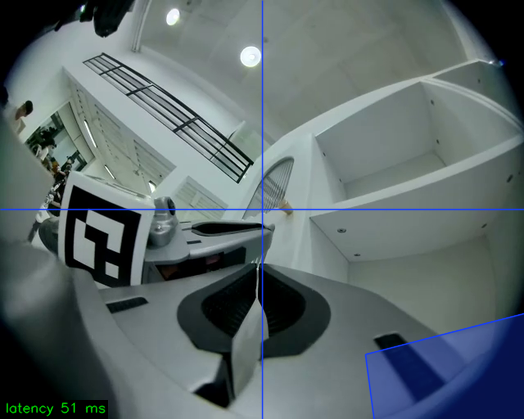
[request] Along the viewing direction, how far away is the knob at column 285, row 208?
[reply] 0.20 m
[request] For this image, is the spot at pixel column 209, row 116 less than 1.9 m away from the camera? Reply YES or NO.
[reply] NO
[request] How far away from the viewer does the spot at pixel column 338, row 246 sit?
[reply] 0.23 m
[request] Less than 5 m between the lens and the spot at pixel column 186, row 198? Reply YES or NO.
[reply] YES
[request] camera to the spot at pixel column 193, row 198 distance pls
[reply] 2.45 m
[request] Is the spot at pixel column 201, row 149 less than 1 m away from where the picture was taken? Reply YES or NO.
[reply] NO
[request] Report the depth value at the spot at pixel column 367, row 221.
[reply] 0.15 m
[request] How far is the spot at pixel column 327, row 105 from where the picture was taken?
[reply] 2.55 m
